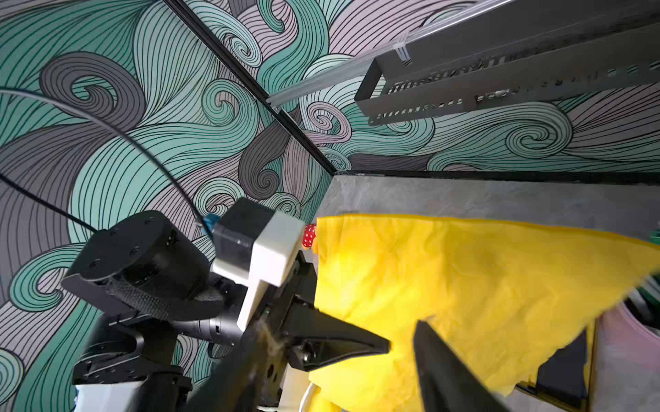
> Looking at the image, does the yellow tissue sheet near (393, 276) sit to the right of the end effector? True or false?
true
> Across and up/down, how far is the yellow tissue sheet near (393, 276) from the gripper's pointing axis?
right 1.5 inches / down 1.1 inches
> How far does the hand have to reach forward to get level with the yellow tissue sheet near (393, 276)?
2.3 inches
